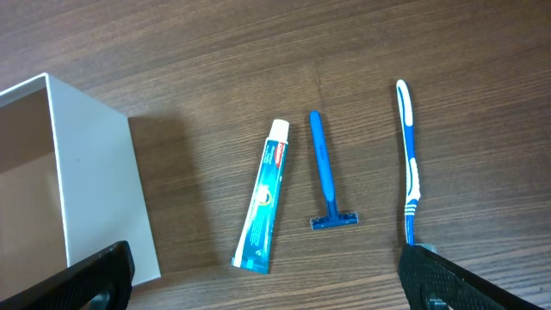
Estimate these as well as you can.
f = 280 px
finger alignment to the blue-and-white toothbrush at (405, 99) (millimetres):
124 to the right, 9 up
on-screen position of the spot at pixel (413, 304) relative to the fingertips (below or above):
below
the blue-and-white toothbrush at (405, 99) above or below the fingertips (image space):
above
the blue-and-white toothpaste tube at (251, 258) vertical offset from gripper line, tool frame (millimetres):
123 down
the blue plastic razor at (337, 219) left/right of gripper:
right
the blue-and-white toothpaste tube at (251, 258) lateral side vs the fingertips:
left
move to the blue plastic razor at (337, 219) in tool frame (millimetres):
57 to the right, 84 down, 130 forward
